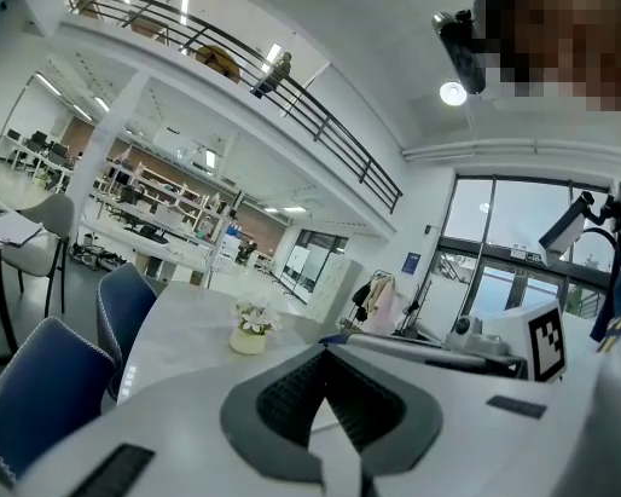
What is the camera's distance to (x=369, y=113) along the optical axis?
359.0 centimetres

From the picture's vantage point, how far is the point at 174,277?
262.3 cm

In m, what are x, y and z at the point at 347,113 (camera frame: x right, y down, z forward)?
(0.724, -2.843, 3.302)

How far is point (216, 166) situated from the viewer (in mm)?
4104

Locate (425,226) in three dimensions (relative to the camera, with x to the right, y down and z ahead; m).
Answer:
(2.581, -0.519, 3.645)

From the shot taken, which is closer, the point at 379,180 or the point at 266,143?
the point at 266,143

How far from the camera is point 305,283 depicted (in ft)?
19.88

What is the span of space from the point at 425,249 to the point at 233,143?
4.49 metres

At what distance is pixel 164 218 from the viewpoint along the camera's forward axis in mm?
2004

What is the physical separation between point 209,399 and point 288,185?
452.8 centimetres

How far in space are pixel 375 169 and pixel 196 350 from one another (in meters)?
4.47

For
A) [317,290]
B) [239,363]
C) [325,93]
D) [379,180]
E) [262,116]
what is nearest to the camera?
[239,363]

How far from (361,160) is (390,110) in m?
1.69

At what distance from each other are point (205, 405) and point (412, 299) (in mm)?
3537

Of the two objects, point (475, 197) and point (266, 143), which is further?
point (475, 197)

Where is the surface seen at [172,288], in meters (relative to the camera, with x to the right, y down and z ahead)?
(-0.659, 0.180, 0.748)

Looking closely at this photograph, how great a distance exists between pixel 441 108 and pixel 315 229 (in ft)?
16.99

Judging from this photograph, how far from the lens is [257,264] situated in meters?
6.53

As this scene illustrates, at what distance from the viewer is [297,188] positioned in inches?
171.12

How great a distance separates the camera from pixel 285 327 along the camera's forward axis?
94.6cm

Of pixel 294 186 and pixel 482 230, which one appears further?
pixel 294 186

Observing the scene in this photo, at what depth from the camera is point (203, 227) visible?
8.515ft

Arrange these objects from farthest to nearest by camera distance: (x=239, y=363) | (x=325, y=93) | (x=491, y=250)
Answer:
(x=325, y=93) > (x=491, y=250) > (x=239, y=363)
